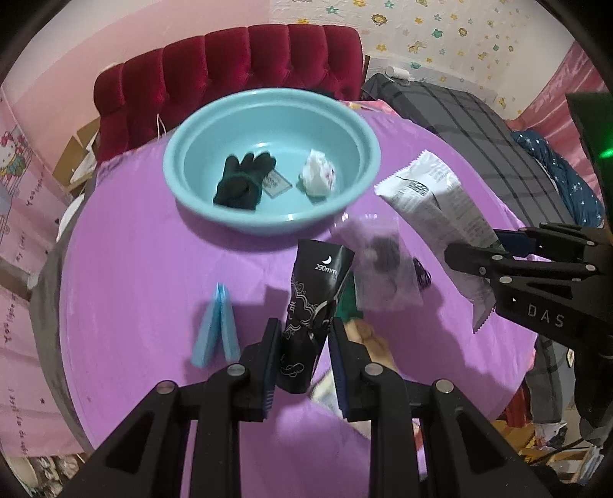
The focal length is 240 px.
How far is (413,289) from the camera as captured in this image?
284 mm

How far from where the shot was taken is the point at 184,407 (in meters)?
0.06

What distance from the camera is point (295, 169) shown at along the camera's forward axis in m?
0.35

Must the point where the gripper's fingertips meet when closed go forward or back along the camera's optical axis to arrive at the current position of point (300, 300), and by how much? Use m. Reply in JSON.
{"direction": "back", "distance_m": 0.020}

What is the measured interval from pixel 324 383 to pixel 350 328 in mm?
68

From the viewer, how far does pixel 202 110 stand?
275 millimetres

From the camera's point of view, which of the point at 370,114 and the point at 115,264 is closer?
the point at 115,264

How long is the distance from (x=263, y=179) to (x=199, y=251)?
0.15 metres

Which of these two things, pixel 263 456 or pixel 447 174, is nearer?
pixel 447 174

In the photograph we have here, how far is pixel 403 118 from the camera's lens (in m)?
0.93

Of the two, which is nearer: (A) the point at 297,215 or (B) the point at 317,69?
(A) the point at 297,215

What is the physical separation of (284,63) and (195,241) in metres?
0.95

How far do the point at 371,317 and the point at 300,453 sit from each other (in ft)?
0.61

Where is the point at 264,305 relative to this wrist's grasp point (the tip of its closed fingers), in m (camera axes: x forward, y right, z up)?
(0.140, -0.044, -0.013)

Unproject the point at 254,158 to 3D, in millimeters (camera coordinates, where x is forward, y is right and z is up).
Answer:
(348, -78, 173)

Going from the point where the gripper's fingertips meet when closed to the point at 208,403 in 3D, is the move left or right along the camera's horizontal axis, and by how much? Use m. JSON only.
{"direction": "left", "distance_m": 0.029}

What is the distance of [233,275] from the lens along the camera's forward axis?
282mm

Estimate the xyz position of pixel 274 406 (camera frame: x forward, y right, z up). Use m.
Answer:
(0.225, -0.031, -0.156)

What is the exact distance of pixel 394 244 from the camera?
31.0cm

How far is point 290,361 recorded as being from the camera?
0.340ft

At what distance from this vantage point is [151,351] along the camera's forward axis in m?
0.23

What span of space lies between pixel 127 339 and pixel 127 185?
0.887 ft

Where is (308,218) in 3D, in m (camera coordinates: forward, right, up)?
(0.210, 0.006, 0.042)

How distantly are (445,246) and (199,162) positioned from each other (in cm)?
31.6

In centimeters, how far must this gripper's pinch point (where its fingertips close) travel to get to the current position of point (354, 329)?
13.0

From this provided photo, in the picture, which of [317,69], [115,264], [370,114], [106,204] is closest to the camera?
[115,264]

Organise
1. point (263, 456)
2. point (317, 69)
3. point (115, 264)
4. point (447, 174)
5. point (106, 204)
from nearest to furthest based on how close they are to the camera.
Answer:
point (447, 174) → point (263, 456) → point (115, 264) → point (106, 204) → point (317, 69)
